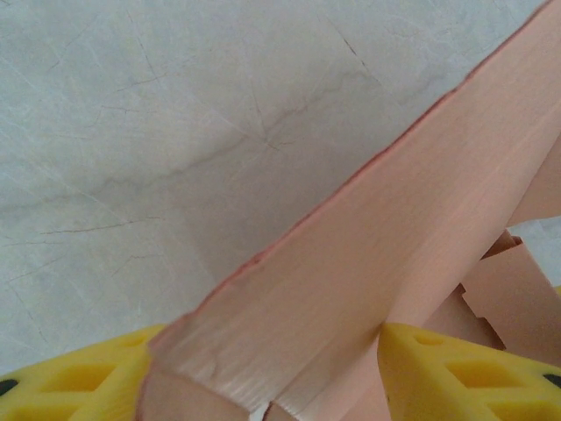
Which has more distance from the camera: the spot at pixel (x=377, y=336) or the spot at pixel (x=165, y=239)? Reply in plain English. Comparing how far the spot at pixel (x=165, y=239) and the spot at pixel (x=377, y=336) are from the camera, the farther is the spot at pixel (x=165, y=239).
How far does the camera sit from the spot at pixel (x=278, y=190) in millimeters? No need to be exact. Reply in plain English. The spot at pixel (x=278, y=190) lies at roughly 166 millimeters from the camera.
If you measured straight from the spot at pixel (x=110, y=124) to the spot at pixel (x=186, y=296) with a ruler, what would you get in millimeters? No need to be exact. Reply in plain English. The spot at pixel (x=110, y=124) and the spot at pixel (x=186, y=296) sit about 78 millimeters from each other.
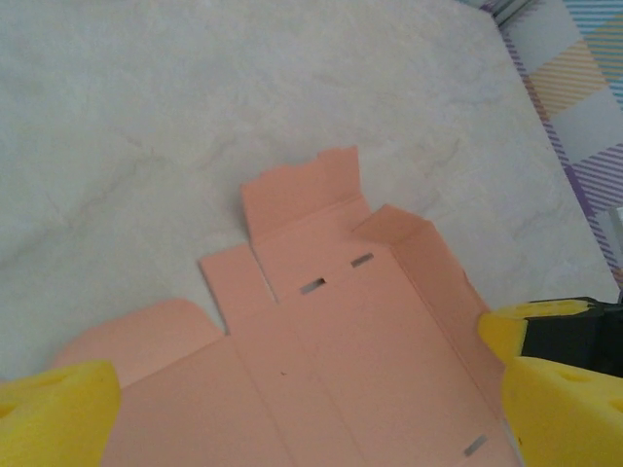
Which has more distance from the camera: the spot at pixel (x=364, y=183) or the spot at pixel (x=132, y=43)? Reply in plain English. Comparing how far the spot at pixel (x=132, y=43) and the spot at pixel (x=364, y=183) are from the camera, the farther is the spot at pixel (x=364, y=183).
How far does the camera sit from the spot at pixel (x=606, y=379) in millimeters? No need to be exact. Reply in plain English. The spot at pixel (x=606, y=379) lies at roughly 76 millimeters from the camera.
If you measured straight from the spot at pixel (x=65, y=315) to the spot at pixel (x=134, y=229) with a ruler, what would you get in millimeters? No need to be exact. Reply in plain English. The spot at pixel (x=65, y=315) and the spot at pixel (x=134, y=229) sit about 58 millimeters from each other.
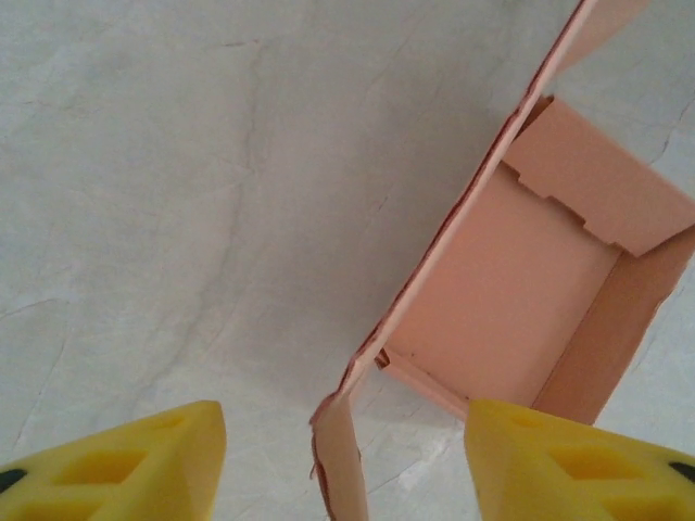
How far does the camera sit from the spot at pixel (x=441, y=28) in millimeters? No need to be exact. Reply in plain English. The spot at pixel (x=441, y=28) lies at roughly 237 millimeters from the camera.
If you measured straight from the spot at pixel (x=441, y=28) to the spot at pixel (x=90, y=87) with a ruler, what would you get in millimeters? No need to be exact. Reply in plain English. The spot at pixel (x=441, y=28) and the spot at pixel (x=90, y=87) sit about 190 millimeters from each other.
